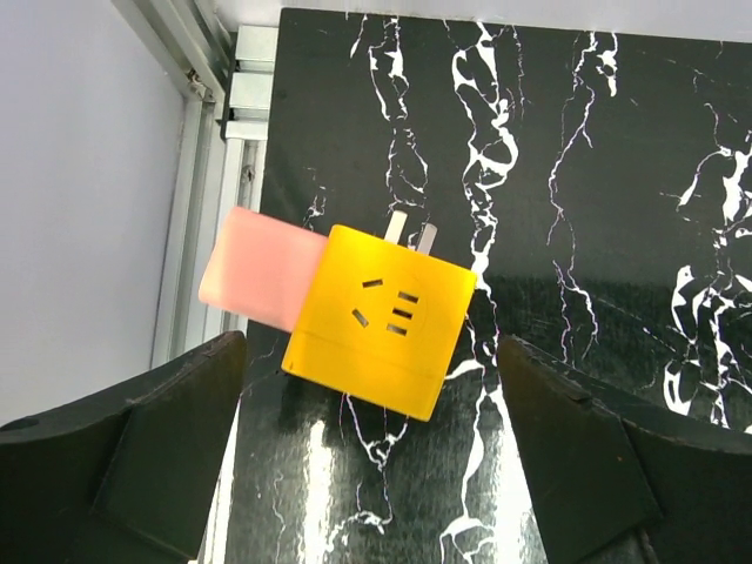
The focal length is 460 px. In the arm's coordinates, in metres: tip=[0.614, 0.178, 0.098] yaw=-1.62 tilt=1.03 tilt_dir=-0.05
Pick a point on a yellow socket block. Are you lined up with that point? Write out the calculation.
Yellow socket block: at (384, 308)
Going straight down, the gripper lands at: (371, 347)
Gap right in the image ≈ 0.005 m
Gap up in the image ≈ 0.014 m
Image right, in the arm's axes = (cos(yaw), sin(yaw)) = (cos(-1.62), sin(-1.62)) = (-0.049, -0.999)
Image up, in the arm's axes = (-sin(yaw), cos(yaw)) = (0.999, -0.049)
Move = gap right * image right + gap up * image up = 0.005 * (-0.049, -0.999) + 0.014 * (0.999, -0.049) = (0.014, -0.006) m
Target = tip + move = (0.614, 0.178) + (0.014, -0.006) = (0.628, 0.172) m
Length of the move = sqrt(0.014^2 + (-0.006)^2) = 0.015 m
Lined up (within 0.02 m)? 0.015 < 0.02, so yes
